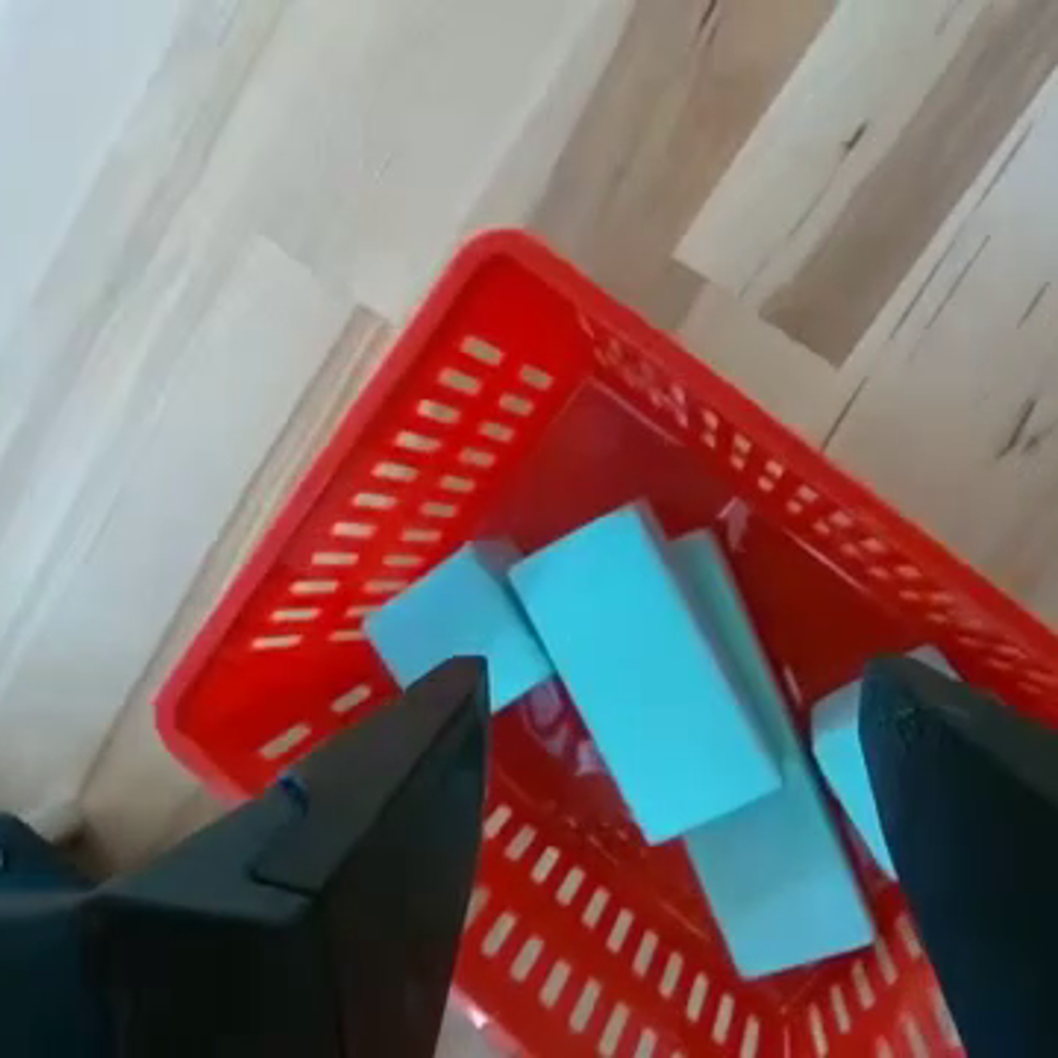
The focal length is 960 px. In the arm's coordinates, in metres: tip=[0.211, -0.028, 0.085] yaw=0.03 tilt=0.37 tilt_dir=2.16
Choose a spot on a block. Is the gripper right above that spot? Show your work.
Block: at (630, 645)
Going straight down, the gripper lands at: (738, 619)
Gap right in the picture ≈ -0.019 m
Gap up in the picture ≈ -0.003 m
Picture right, in the arm's axes = (cos(yaw), sin(yaw)) = (cos(0.03), sin(0.03)) = (1.000, 0.030)
Picture up, in the arm's axes = (-sin(yaw), cos(yaw)) = (-0.030, 1.000)
Move = gap right × picture right + gap up × picture up = -0.019 × (1.000, 0.030) + (-0.003) × (-0.030, 1.000) = (-0.019, -0.004) m
Target = tip + move = (0.211, -0.028) + (-0.019, -0.004) = (0.192, -0.032) m
Distance to move = √((-0.019)² + (-0.004)²) = 0.019 m
Lined up (within 0.02 m)? 0.019 < 0.02, so yes
